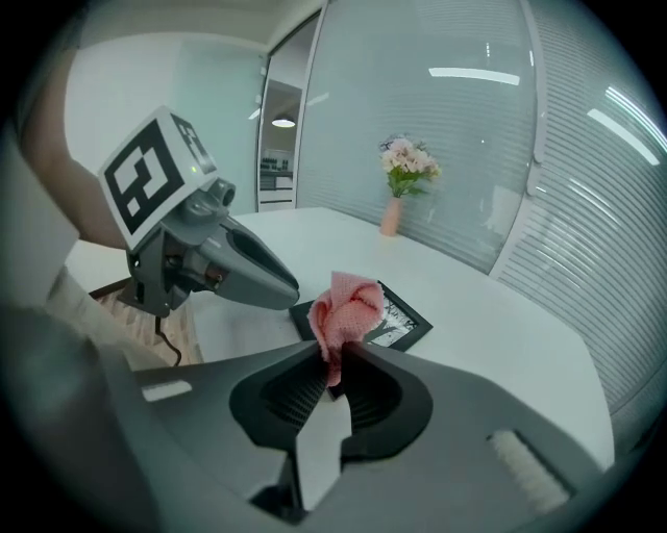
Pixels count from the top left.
Q: How far apart, point to point, are the little pink cloth at <349, 308> and pixel <326, 264>? Tell me briefly.
A: approx 20.4 cm
Q: How far apart, point to point, are pixel <288, 210> and pixel <255, 165>? Tell me briefly.
A: approx 133.6 cm
Q: How far apart, point to point, are pixel <368, 154> and pixel <301, 229>? Tell me briefly.
A: approx 43.5 cm
Q: How far apart, point to point, are pixel <337, 233> and pixel <355, 198>? Tell me briefly.
A: approx 30.5 cm
Q: Estimate the camera's range to pixel <288, 210>. Tell me briefly.
A: Depth: 65.2 cm.
Q: How much farther from the viewer is pixel <368, 154> than pixel <337, 233>? Answer in a sentence.
A: Pixel <368, 154> sits 10.0 cm further back.
Q: Depth estimate for the little pink cloth at <349, 308>, please. Answer in a sentence.
A: It's about 10.5 cm away.
Q: the depth at pixel <255, 165>? Tell me briefly.
A: Approximately 144.9 cm.
